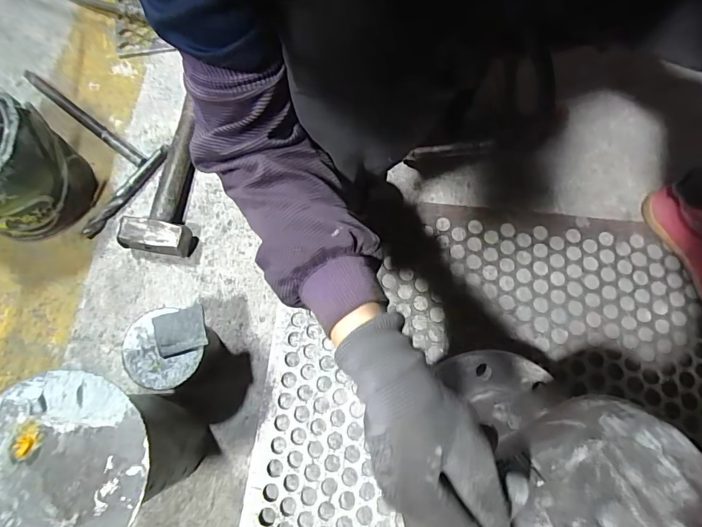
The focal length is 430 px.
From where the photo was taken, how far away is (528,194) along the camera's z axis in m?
0.627

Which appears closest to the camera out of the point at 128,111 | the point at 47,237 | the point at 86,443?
the point at 86,443

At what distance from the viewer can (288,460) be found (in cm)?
53.3

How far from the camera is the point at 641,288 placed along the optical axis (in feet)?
1.920

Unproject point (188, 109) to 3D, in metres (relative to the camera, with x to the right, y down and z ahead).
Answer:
(-0.244, -0.232, 0.640)

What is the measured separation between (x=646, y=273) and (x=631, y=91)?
297 mm

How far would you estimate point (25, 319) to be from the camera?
1.832 ft

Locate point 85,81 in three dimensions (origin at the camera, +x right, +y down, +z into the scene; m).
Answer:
(-0.413, -0.283, 0.662)

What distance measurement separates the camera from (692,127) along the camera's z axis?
2.166 feet

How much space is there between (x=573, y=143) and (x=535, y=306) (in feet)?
0.871

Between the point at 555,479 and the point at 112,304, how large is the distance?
0.555 m

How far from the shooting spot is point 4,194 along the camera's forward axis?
489 millimetres

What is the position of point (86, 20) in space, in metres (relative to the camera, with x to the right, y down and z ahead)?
(-0.428, -0.395, 0.691)

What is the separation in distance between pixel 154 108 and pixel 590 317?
2.317 feet

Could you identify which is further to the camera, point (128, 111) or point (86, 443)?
point (128, 111)

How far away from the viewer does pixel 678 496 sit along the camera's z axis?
25.1 cm

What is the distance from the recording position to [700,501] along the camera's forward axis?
0.805 feet

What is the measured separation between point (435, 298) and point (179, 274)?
35.8 centimetres

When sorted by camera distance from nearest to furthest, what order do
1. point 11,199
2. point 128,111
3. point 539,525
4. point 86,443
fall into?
point 539,525 → point 86,443 → point 11,199 → point 128,111

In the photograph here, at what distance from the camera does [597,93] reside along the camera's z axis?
0.666m

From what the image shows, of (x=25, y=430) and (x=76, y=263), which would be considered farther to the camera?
(x=76, y=263)

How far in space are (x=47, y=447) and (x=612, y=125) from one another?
80.6 cm
